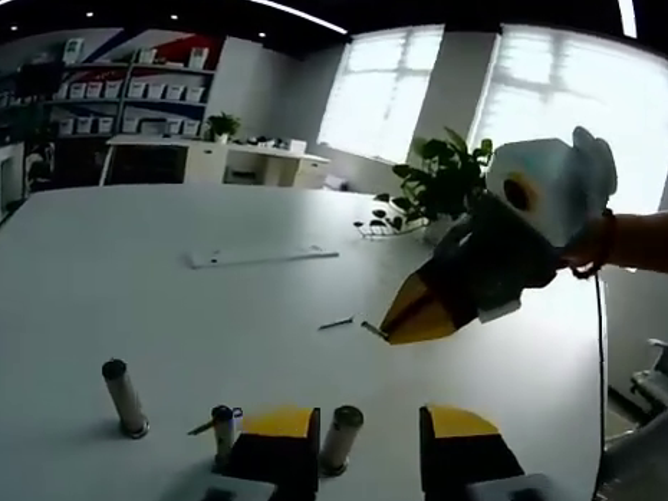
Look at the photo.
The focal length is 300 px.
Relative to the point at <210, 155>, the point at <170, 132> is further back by 5 ft.
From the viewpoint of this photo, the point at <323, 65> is 14 ft away.
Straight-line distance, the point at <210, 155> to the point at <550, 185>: 10 ft.
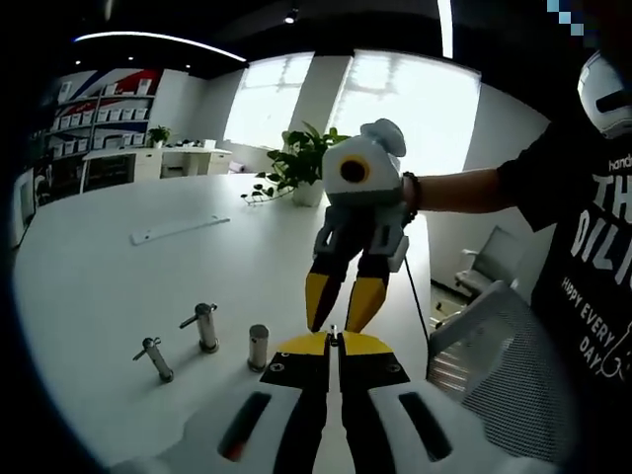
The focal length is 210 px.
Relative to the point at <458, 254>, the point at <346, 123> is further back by 1 ft.
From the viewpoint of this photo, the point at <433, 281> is 7 ft away.
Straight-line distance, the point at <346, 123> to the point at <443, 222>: 6 ft.
